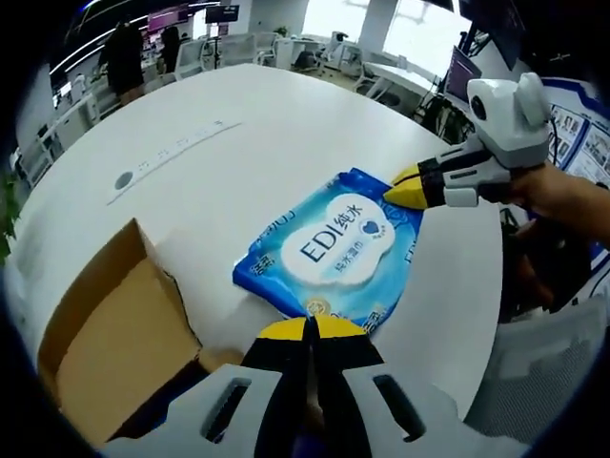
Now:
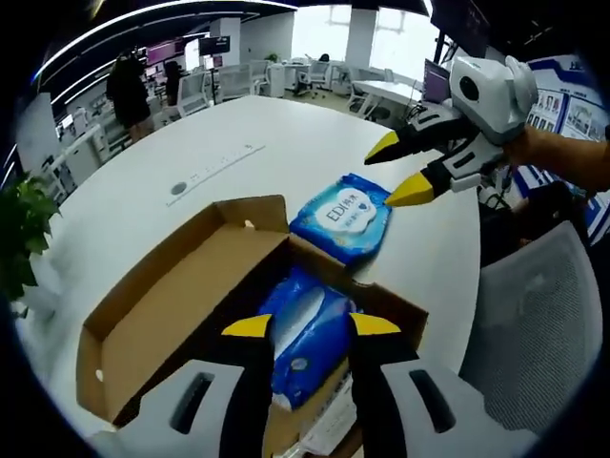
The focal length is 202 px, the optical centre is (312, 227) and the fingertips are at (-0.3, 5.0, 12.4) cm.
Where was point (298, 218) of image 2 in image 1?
[249, 259]
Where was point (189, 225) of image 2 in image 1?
[103, 255]
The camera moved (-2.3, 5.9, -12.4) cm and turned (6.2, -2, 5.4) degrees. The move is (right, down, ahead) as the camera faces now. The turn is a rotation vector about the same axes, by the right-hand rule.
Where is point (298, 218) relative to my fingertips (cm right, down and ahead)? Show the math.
Match in image 1: (249, 259)
Lens distortion: small
Without the rotation = (249, 259) rotated by (-6.2, 2, -5.4) degrees = (260, 287)
Parallax in y = 287 - 218 = 69 px
Pixels from centre = 287 - 227 = 60 px
Depth = (focal length · move down - pixels from centre · move ahead) / parallax = (202 · 5.9 - 60 · (-12.4)) / 69 = (1191.8 - (-744)) / 69 = 1935.8 / 69 = 28.1 cm
Right of the camera = (x - centre x) · depth / focal length = (298 - 312) · 28.1 / 202 = -1.9 cm
Down from the camera = (y - centre y) · depth / focal length = (218 - 227) · 28.1 / 202 = -1.3 cm
Offset = (right, down, depth) - fingertips = (-1.9, -1.3, 28.1) - (-0.3, 5.0, 12.4) = (-1.6, -6.3, 15.7) cm
Between the fingers? no
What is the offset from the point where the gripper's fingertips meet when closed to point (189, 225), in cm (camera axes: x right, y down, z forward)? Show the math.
Match in image 1: (103, 255)
Lens distortion: too large to triangulate
Depth by eye ≈ 24.8 cm
Right of the camera ≈ -17.4 cm
Down from the camera ≈ -0.2 cm
Offset = (right, down, depth) - fingertips = (-17.4, -0.2, 24.8) - (-0.3, 5.0, 12.4) = (-17.1, -5.2, 12.4) cm
Between the fingers? no
